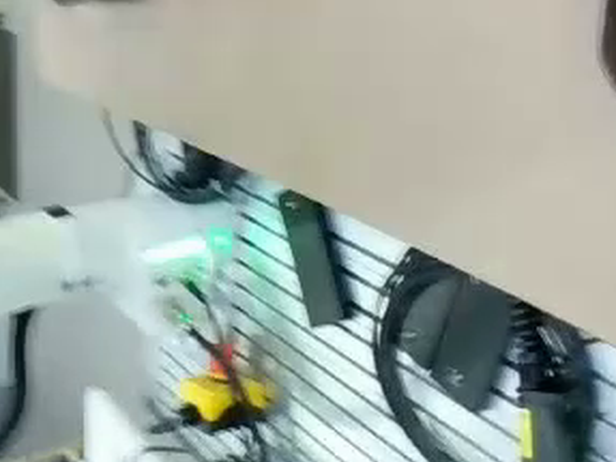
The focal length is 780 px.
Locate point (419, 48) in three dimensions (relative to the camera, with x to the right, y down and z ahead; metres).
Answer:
(0.070, -0.112, 0.471)

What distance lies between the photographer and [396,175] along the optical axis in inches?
19.94

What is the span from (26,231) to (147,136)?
239 mm

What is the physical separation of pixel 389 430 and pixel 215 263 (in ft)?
1.032

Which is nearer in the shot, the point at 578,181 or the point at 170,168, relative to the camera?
the point at 578,181

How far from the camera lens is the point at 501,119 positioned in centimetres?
43.3

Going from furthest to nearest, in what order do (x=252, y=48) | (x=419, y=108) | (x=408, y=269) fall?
(x=408, y=269) > (x=252, y=48) > (x=419, y=108)

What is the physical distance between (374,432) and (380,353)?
99 millimetres

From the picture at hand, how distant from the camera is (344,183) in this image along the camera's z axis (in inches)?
21.51

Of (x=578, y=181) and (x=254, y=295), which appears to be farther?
(x=254, y=295)

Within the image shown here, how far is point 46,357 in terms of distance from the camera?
143.97 inches

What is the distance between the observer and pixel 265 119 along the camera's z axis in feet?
2.002

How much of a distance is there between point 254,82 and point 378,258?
0.226 meters

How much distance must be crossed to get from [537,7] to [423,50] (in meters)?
0.088

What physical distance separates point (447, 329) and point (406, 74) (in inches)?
10.46

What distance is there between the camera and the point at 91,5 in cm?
83.0

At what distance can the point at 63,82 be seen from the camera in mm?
919

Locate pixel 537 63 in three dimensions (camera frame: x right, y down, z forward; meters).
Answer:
(0.126, -0.091, 0.407)

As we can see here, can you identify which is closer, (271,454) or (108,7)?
(108,7)

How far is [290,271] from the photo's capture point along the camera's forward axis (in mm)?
857

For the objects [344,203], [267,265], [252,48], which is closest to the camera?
[344,203]

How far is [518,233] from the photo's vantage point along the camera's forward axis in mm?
435

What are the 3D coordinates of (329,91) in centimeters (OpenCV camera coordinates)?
(1.6, -9.8, 54.3)
